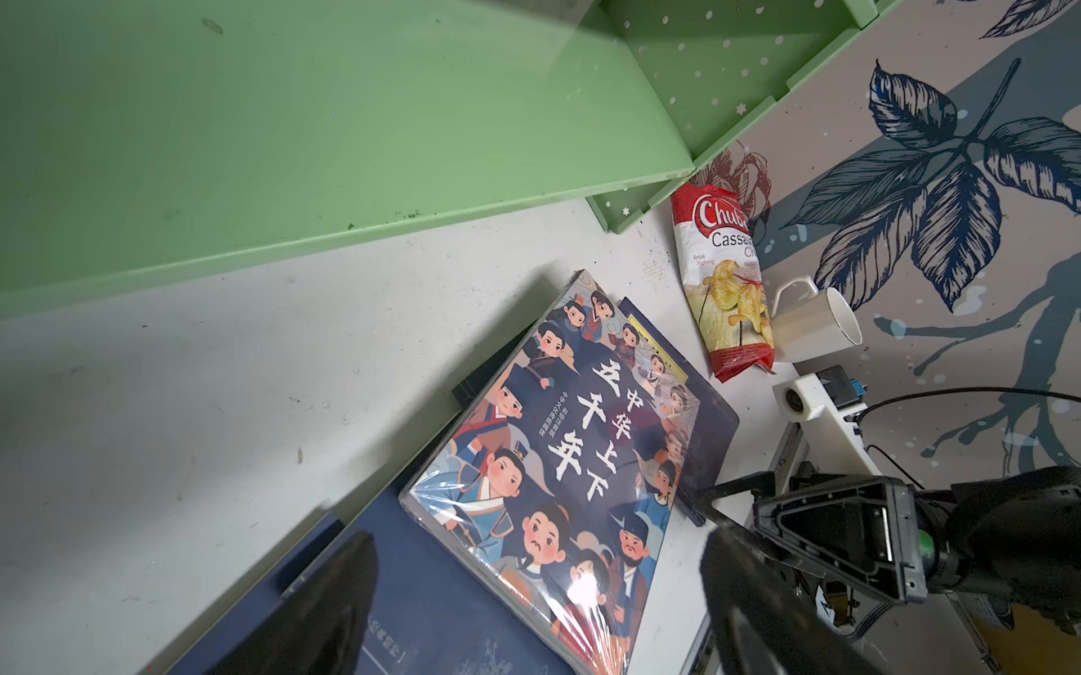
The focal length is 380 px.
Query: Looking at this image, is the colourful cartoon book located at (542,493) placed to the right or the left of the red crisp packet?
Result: left
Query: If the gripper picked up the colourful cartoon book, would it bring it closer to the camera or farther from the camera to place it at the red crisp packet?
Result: farther
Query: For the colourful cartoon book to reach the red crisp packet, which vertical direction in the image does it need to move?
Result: up
